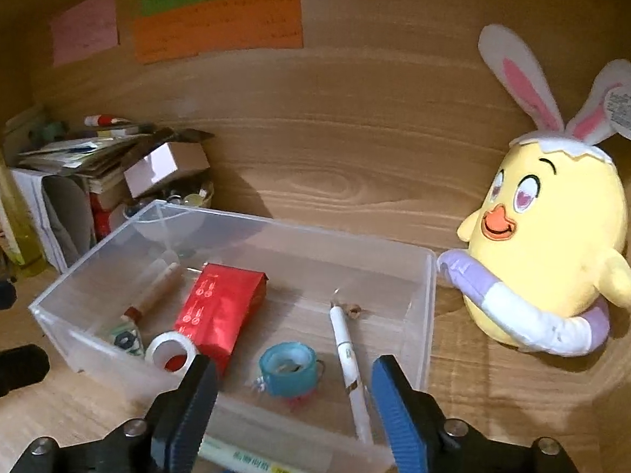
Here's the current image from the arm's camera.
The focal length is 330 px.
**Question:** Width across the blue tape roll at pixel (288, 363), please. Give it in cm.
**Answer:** About 4 cm

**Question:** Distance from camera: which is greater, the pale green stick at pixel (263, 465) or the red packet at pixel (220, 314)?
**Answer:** The red packet

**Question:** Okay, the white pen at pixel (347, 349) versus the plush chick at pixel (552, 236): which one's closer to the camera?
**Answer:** The plush chick

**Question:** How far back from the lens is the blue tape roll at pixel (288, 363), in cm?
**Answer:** About 23 cm

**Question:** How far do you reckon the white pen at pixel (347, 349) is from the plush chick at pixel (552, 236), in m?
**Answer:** About 0.17 m

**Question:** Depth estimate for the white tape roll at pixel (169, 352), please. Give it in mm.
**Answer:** About 223 mm

